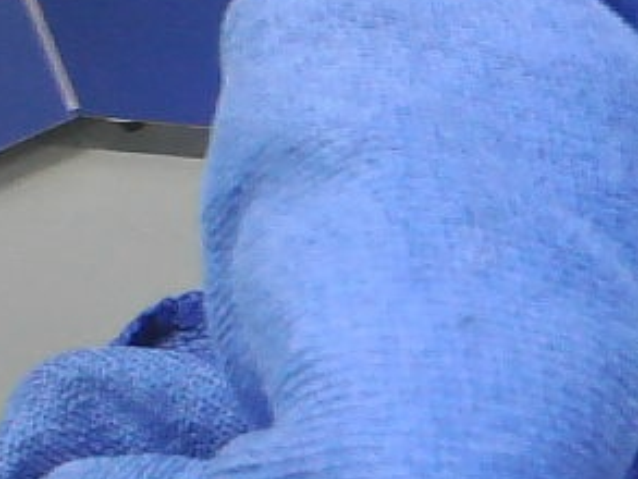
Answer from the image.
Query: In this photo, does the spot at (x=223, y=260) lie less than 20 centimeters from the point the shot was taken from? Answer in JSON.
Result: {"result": true}
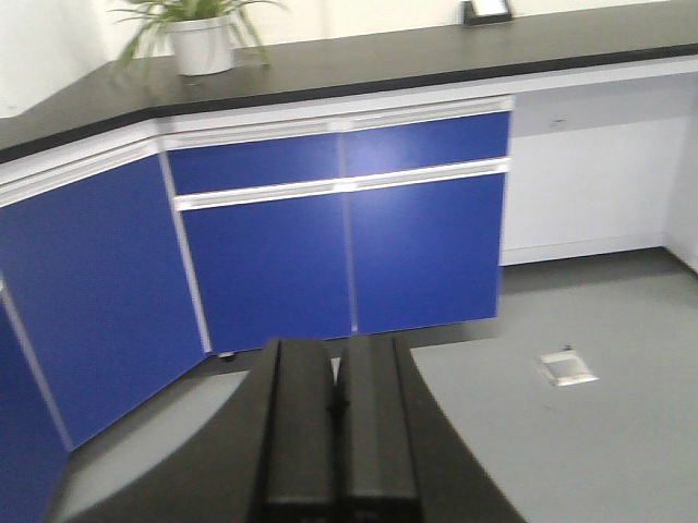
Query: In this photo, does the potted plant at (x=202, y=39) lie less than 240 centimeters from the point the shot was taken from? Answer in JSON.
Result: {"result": true}
